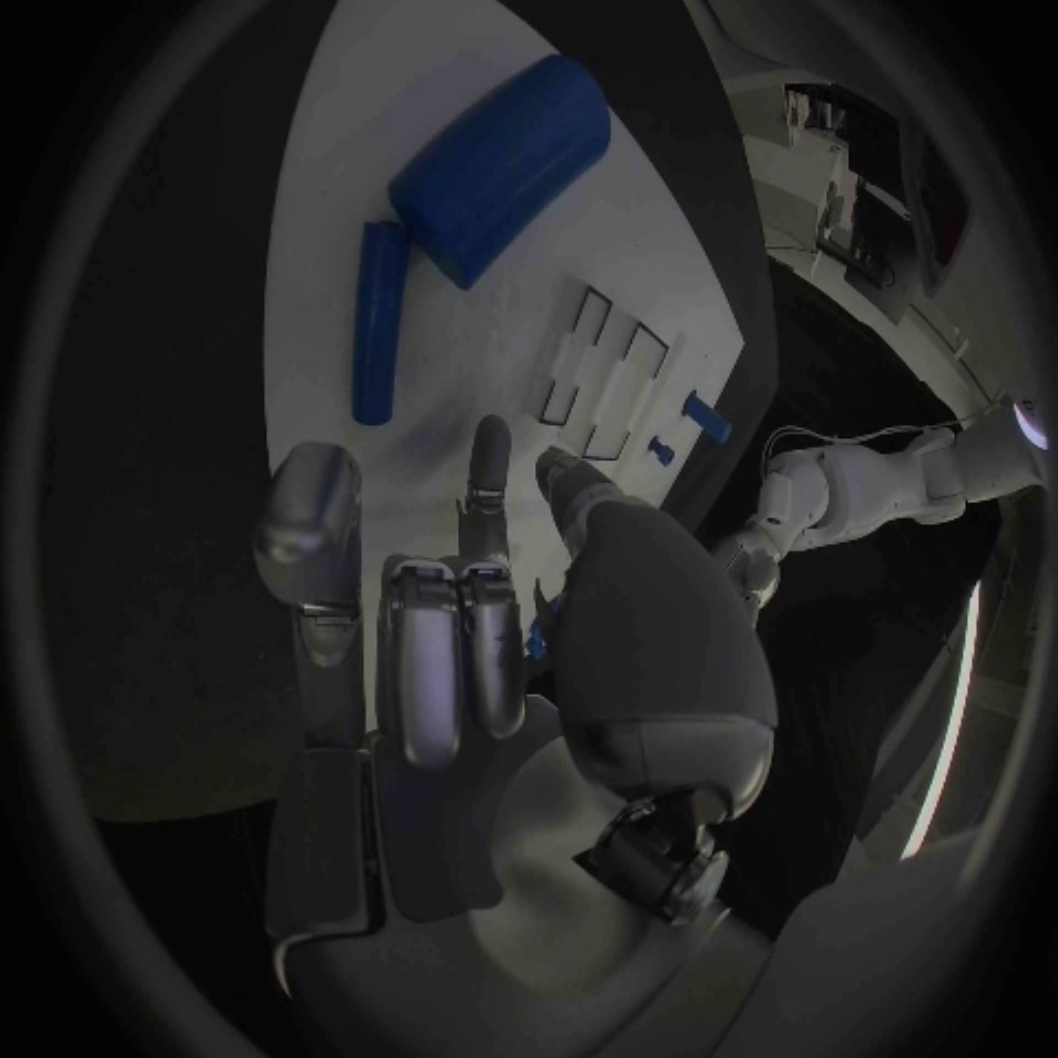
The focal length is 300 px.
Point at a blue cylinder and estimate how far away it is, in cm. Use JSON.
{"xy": [384, 252], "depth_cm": 6.2}
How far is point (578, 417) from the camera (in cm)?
15.1
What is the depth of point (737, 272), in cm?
18.2
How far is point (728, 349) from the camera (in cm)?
23.9
